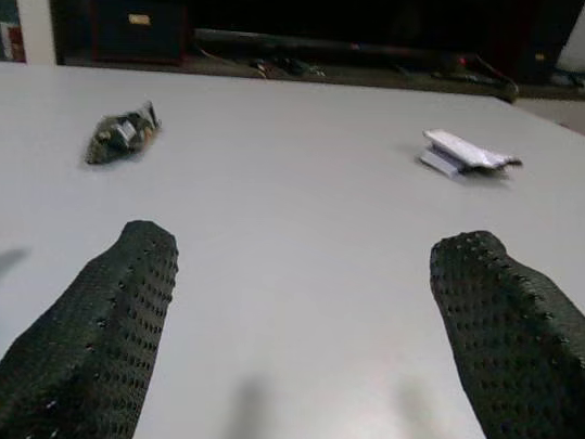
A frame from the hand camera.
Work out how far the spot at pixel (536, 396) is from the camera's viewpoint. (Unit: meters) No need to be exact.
Maybe 0.07 meters.

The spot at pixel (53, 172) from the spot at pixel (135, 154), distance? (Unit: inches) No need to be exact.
About 3 inches apart.

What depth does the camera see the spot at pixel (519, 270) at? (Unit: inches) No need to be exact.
The camera is 3 inches from the spot at pixel (519, 270).

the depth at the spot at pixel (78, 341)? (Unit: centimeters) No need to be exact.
The depth is 6 centimeters.

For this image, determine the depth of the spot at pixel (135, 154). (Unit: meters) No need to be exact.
Somewhere near 0.38 meters.

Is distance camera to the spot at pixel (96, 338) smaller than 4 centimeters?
no

